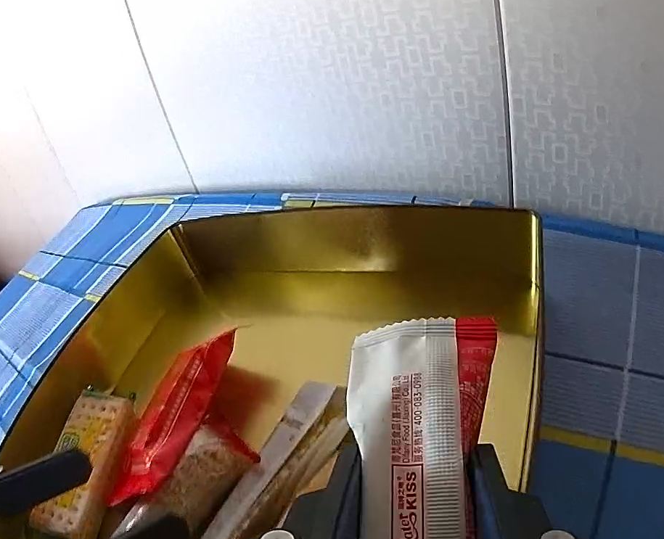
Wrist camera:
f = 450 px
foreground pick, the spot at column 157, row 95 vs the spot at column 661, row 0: the spot at column 661, row 0
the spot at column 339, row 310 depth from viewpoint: 28.3 centimeters
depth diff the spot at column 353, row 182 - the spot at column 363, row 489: 33.1 centimeters
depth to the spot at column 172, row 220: 48.8 centimeters
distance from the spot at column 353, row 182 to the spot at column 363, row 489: 36.0 centimeters
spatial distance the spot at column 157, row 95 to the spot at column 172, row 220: 16.4 centimeters
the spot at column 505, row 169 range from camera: 34.1 centimeters
